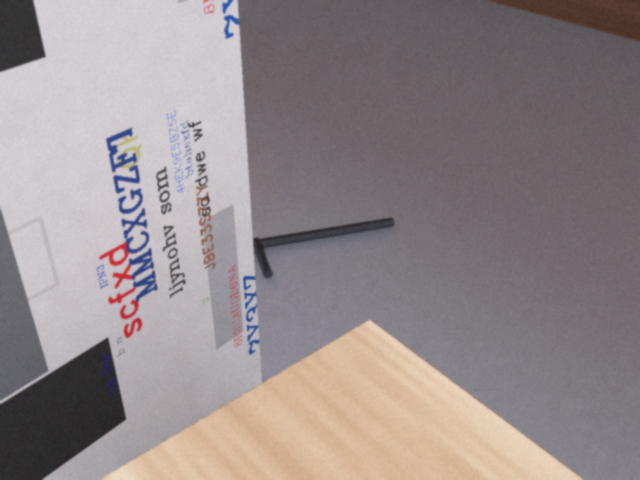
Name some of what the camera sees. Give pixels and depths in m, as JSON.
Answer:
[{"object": "hex key", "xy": [312, 236], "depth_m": 0.258}]

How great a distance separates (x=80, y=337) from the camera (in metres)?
0.14

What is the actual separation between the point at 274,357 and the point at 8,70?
0.13 meters

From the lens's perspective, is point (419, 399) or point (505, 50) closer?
point (419, 399)

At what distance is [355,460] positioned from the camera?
11.6cm

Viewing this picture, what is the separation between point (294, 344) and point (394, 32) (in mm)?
250

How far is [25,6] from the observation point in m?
0.10

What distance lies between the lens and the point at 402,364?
0.436ft

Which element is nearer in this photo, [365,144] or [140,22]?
[140,22]

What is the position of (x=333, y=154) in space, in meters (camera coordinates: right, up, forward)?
(0.005, 0.035, 0.307)

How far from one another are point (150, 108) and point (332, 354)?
0.173ft

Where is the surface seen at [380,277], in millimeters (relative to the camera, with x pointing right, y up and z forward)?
(19, -12, 243)

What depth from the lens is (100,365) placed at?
0.14 metres

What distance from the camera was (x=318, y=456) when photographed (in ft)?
0.38

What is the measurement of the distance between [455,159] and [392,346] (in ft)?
0.59

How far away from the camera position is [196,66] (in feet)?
0.43

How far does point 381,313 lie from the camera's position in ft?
0.75

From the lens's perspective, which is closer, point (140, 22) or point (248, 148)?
point (140, 22)
